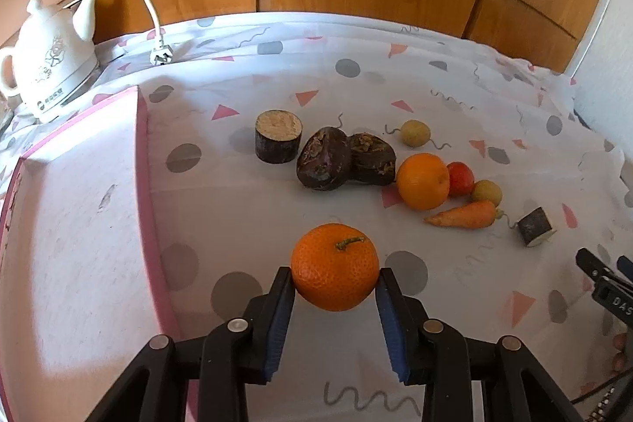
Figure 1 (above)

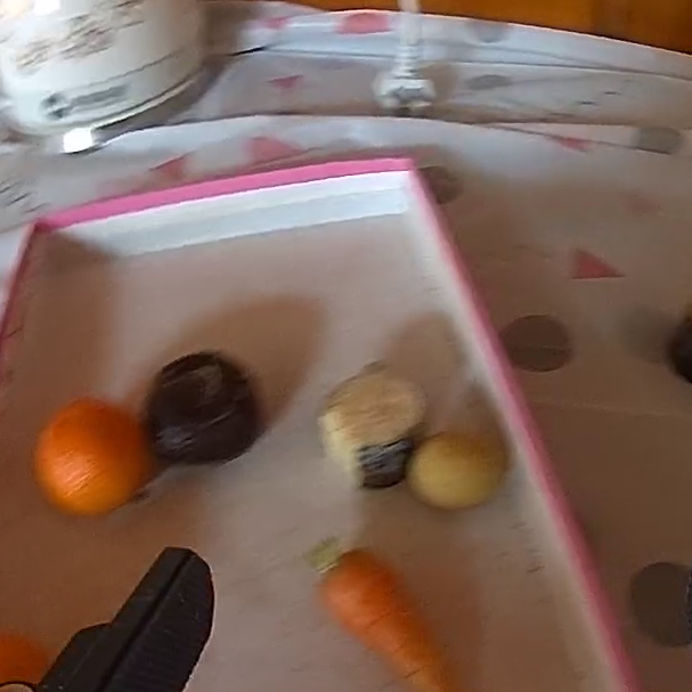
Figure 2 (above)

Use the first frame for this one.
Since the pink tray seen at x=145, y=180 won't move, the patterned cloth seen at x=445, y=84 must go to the left in the image to meet it.
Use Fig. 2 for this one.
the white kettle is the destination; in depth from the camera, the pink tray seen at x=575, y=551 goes farther
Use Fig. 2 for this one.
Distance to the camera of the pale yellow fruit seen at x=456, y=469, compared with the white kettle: closer.
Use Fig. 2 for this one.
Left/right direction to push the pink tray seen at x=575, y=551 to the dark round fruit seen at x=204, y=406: left.
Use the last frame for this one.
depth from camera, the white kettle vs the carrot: farther
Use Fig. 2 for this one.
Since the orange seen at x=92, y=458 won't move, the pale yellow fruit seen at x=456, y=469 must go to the left in the image to meet it.
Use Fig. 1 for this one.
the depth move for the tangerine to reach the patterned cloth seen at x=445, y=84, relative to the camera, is farther
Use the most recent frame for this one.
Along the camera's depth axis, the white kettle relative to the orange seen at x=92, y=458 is farther.
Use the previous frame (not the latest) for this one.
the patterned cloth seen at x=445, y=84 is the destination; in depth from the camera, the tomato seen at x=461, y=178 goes farther
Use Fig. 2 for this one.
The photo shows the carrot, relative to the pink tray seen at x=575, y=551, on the left.
